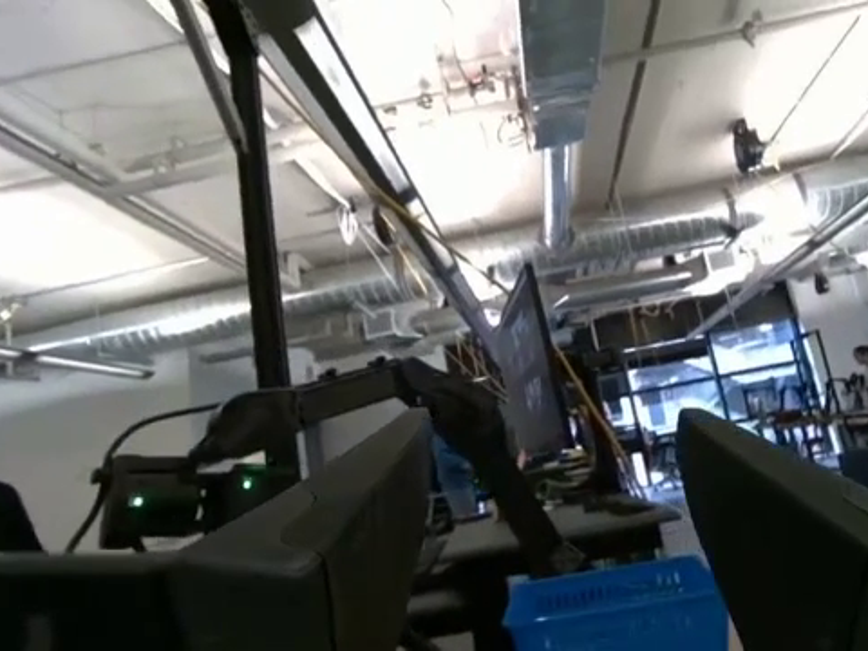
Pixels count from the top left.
(1) Is it an upward or downward move in the gripper's image to point at the blue basket near (639, 606)?
Solution: To point straight at the blue basket near (639, 606), the robot's hand shifts in its camera picture down.
(2) Looking at the image, is the blue basket near (639, 606) situated on the gripper's left or right?
Solution: The blue basket near (639, 606) lies to the gripper's right.
(3) What advance is still needed to bring the fingertips level with the blue basket near (639, 606)? Roughly is fine.
Solution: The blue basket near (639, 606) lies ahead of the gripper tips, along the gripper axis, by 20 cm.
